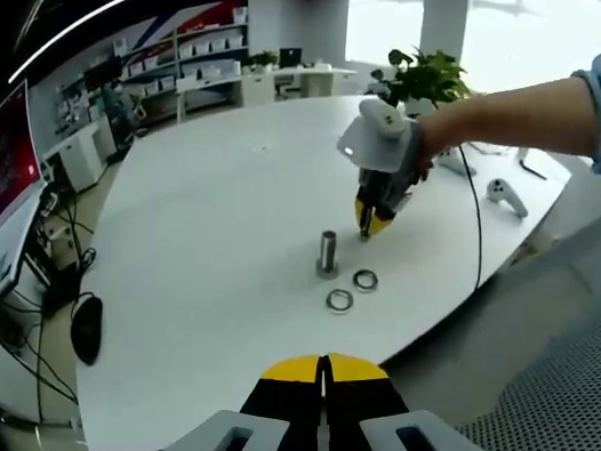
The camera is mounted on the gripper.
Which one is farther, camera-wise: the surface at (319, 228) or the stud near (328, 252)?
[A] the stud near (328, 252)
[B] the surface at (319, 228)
B

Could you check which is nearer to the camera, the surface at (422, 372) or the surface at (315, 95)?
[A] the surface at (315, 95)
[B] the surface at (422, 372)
B

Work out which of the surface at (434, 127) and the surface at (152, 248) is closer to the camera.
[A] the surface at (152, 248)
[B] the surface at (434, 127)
B

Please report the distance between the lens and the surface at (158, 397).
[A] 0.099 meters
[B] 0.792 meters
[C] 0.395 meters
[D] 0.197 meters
D

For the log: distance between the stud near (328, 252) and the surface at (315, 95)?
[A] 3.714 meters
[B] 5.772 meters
A

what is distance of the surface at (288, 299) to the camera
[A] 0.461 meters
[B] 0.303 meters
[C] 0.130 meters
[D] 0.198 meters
B

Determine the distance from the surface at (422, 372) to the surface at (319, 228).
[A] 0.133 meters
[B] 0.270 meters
B

